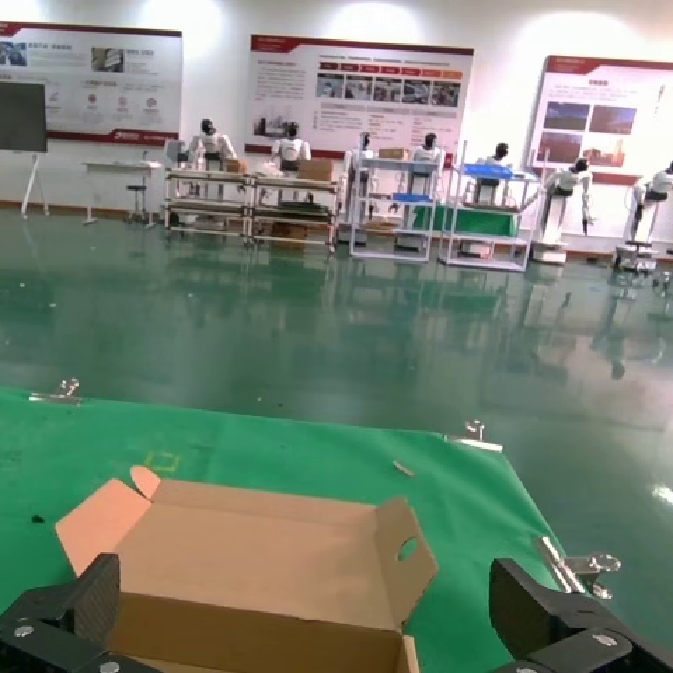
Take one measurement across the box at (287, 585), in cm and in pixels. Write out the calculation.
Real size ~ 26.0 cm
Opposite edges: (70, 560), (417, 601)
Size in the image = sqrt((417 - 70)**2 + (601 - 560)**2) = 349 px
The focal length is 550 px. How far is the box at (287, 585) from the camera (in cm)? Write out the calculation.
Distance = focal length * real size / size in the image = 550 * 26.0 / 349 = 41.0 cm
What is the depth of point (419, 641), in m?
0.439
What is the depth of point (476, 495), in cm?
63.1
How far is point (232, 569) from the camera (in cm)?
45.3
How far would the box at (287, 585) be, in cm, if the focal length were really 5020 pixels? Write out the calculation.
Distance = focal length * real size / size in the image = 5020 * 26.0 / 349 = 374.0 cm
